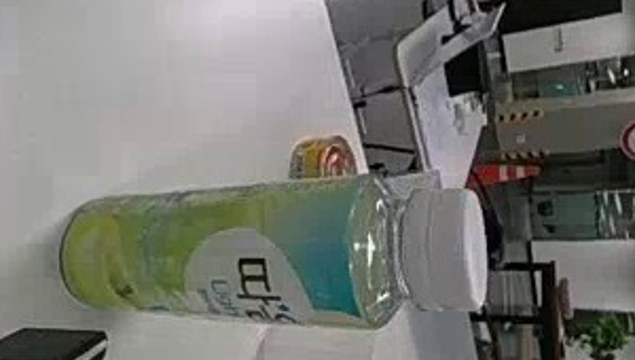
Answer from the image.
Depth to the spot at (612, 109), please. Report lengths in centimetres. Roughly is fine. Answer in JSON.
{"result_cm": 638}

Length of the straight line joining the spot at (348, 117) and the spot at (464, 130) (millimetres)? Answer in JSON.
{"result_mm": 1254}

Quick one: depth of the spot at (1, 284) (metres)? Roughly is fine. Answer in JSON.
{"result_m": 0.19}

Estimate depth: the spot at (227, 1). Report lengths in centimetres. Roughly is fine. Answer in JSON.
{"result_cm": 34}

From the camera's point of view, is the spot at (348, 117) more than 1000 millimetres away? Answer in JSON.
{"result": false}

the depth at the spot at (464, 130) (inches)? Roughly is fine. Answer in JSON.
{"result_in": 65}

